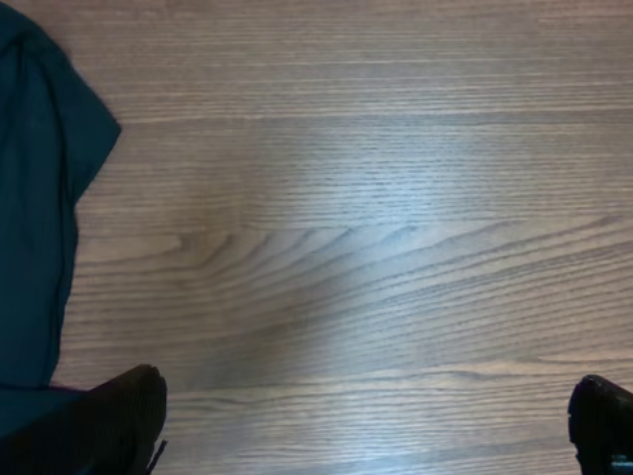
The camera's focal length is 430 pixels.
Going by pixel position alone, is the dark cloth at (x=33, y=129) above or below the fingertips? above
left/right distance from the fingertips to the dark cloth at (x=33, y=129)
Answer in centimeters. 23.3 centimeters left
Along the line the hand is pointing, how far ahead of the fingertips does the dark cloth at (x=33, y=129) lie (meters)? 0.225 meters
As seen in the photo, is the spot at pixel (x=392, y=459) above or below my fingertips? below
